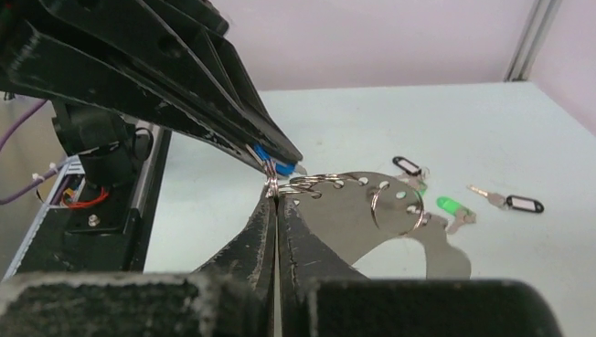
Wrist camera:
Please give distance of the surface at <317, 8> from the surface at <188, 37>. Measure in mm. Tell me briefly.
Just about 604mm.
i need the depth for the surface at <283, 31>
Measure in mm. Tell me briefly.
Around 753mm.
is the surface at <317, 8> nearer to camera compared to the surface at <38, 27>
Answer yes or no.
no
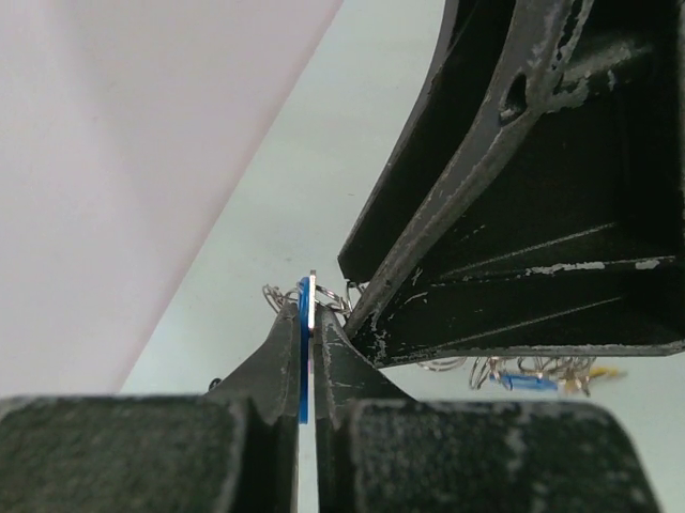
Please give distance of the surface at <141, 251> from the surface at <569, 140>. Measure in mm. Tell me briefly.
Just about 658mm.
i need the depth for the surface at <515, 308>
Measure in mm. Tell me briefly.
Around 121mm.
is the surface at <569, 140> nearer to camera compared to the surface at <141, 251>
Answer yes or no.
yes
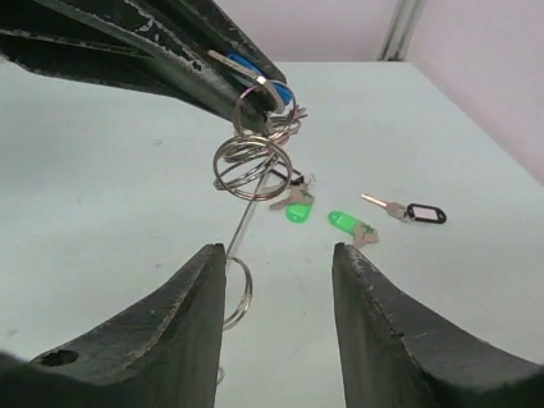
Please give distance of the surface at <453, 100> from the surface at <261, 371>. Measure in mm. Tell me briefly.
Just about 575mm.
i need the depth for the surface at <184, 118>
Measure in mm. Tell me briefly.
Around 635mm.
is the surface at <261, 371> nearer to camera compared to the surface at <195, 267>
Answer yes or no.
no
